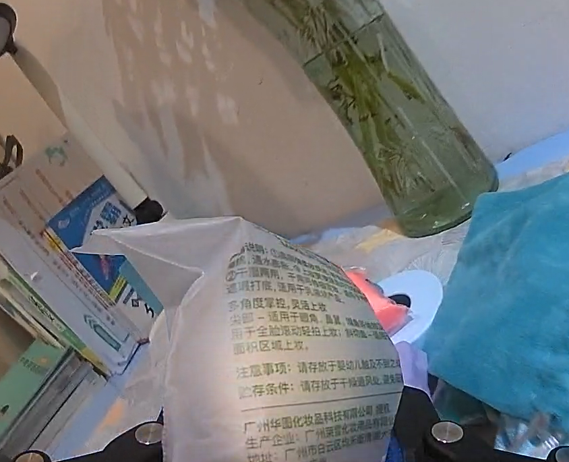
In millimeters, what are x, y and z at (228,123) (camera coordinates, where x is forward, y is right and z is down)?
(451, -63, -120)

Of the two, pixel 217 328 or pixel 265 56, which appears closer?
pixel 217 328

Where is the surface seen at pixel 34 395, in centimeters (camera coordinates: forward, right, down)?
(46.6, -34.5, 22.2)

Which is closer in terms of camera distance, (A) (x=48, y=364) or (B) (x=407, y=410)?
(B) (x=407, y=410)

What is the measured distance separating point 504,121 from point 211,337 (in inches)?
13.02

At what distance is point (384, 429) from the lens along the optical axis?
0.284 ft

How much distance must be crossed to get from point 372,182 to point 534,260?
30.7 cm

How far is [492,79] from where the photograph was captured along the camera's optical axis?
29.9cm

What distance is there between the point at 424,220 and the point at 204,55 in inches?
11.01

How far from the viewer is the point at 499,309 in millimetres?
122

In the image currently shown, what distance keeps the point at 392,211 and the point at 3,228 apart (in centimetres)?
46.1

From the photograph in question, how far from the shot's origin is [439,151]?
0.295 metres

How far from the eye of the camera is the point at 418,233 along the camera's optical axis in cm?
31.7

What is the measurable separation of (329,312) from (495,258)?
0.321ft

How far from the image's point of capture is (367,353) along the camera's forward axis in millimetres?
94

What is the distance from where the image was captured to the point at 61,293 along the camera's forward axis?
0.483 m

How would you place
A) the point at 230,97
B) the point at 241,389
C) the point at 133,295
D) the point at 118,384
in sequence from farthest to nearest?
the point at 133,295 > the point at 118,384 > the point at 230,97 > the point at 241,389

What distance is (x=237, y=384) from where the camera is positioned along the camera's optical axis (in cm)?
7.9

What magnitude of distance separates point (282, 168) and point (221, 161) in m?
0.081

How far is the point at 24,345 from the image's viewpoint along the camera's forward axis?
0.636m

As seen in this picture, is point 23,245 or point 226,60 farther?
point 23,245

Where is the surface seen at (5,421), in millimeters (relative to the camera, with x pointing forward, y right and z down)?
(441, -392, 261)

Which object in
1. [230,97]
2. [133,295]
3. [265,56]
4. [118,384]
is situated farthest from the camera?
[133,295]
